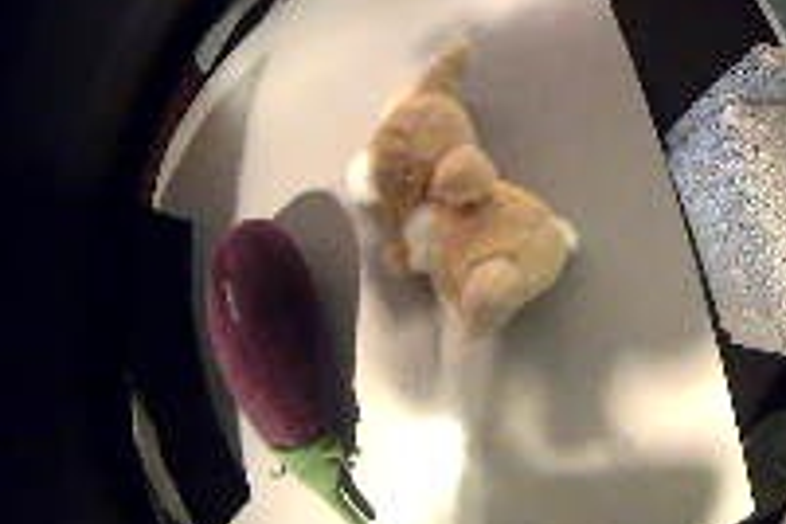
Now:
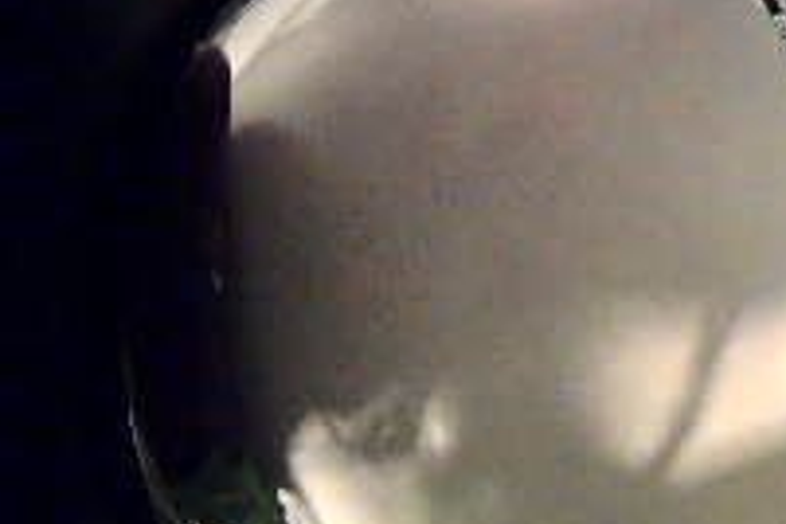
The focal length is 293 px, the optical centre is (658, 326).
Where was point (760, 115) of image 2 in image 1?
[623, 234]
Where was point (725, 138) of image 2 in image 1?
[591, 261]
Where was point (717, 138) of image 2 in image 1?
[585, 263]
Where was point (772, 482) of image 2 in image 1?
[645, 476]
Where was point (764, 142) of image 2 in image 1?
[624, 255]
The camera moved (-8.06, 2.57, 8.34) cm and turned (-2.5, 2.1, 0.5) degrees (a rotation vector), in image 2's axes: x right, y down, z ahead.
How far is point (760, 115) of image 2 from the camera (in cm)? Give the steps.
Same point in image 1: (623, 234)
Lens distortion: too large to triangulate
Depth by eye ≈ 11.5 cm
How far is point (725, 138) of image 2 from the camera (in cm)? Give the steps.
Same point in image 1: (591, 261)
Lens distortion: too large to triangulate
Depth by eye ≈ 10.7 cm
